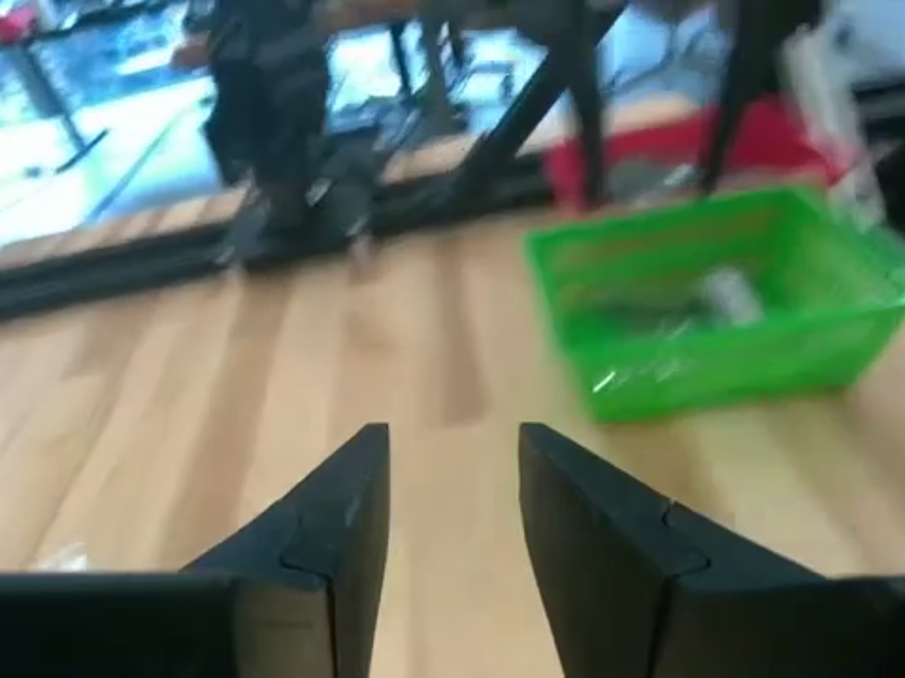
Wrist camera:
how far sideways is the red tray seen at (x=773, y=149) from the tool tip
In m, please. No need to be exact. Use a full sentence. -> The side-to-side move that centers the gripper on the red tray seen at (x=773, y=149) is 0.22 meters right.
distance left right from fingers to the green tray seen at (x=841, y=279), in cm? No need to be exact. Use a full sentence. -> Seen from the wrist camera, the green tray seen at (x=841, y=279) is offset from the fingertips by 19 centimeters right.
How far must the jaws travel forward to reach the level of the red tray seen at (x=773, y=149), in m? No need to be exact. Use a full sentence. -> The approach depth from the fingertips to the red tray seen at (x=773, y=149) is about 0.31 meters.
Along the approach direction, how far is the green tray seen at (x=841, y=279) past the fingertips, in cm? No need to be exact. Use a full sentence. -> Looking down the gripper's axis, the fingertips are behind the green tray seen at (x=841, y=279) by 18 centimeters.
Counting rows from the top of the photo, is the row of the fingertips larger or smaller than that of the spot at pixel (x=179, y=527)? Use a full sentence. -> The row number is smaller for the fingertips.
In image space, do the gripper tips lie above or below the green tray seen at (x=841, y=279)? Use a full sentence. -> The gripper tips appear below the green tray seen at (x=841, y=279) in the 2D image.
